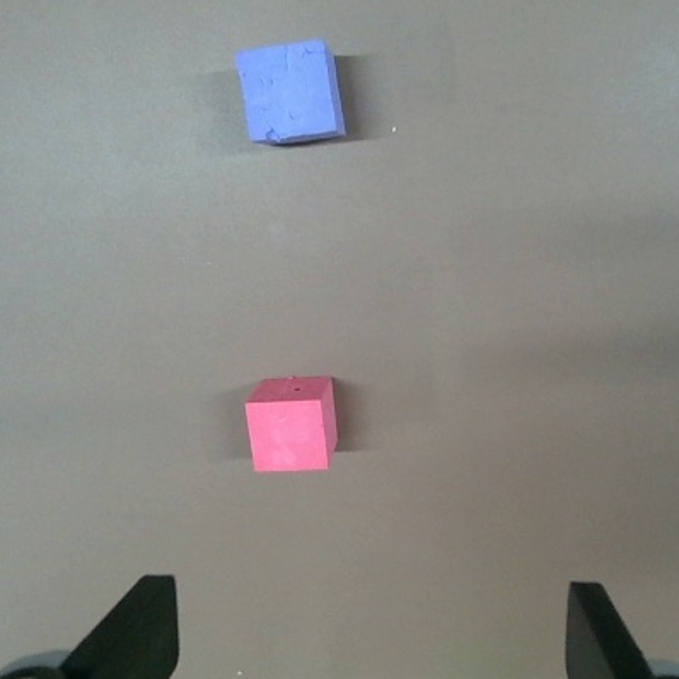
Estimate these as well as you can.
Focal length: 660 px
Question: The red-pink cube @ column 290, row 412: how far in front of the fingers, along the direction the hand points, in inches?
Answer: The red-pink cube @ column 290, row 412 is 13.9 inches ahead.

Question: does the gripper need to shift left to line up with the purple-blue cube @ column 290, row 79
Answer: Yes

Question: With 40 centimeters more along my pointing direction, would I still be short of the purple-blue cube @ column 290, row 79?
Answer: No

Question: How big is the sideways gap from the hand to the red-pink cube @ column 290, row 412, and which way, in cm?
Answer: Something like 8.7 centimeters left.

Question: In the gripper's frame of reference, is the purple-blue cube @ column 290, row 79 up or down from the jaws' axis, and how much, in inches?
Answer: It's 9.2 inches up in the gripper's frame.

